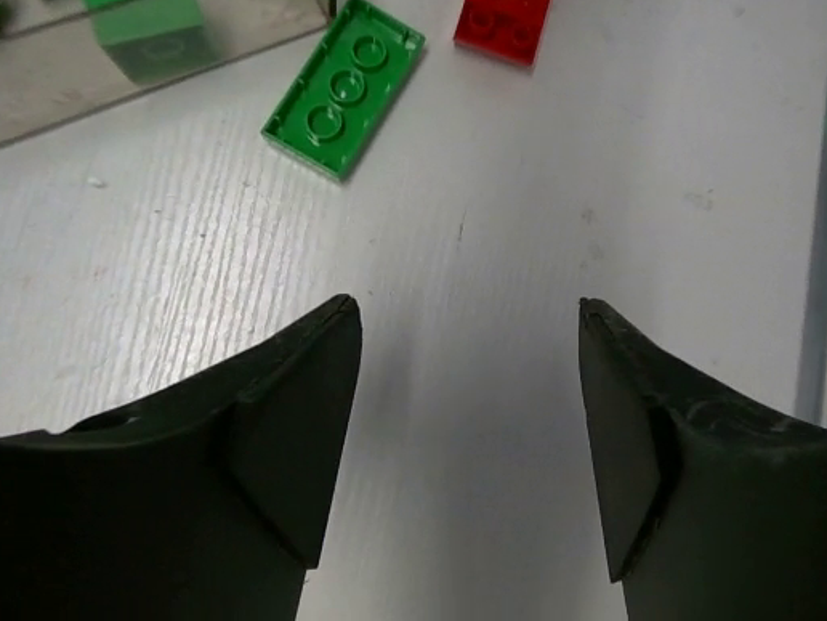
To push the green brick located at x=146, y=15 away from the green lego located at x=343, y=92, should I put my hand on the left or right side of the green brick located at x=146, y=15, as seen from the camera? right
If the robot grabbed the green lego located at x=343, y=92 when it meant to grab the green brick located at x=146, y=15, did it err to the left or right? right
